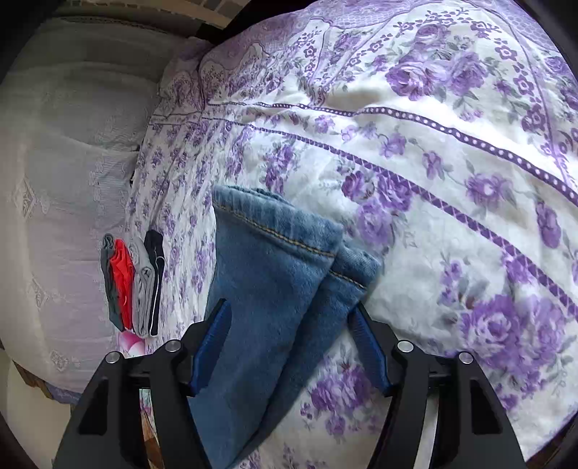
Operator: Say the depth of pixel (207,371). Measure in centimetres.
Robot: approximately 7 centimetres
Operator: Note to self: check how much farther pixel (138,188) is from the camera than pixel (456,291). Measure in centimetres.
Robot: approximately 51 centimetres
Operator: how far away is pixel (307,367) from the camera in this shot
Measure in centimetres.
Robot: approximately 11 centimetres
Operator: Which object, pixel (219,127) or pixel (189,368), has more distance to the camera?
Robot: pixel (219,127)
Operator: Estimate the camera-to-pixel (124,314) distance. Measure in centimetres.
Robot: approximately 46 centimetres
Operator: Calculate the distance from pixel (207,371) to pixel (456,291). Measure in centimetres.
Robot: approximately 10 centimetres
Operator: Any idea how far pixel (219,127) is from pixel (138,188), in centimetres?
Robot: approximately 45 centimetres
